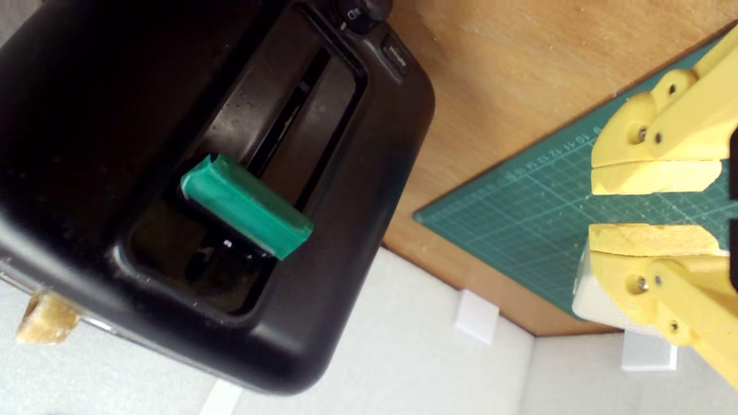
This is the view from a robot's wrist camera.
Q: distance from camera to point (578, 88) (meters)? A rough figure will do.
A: It's 0.33 m away.
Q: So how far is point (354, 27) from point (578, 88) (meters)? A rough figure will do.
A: Estimated: 0.18 m.
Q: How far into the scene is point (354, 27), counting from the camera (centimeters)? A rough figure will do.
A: Its depth is about 28 cm.
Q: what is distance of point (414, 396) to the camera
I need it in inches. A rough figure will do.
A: It's 26 in away.
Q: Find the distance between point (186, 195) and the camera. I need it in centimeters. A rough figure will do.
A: Somewhere near 19 cm.
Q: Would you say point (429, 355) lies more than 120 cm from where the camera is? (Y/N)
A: N
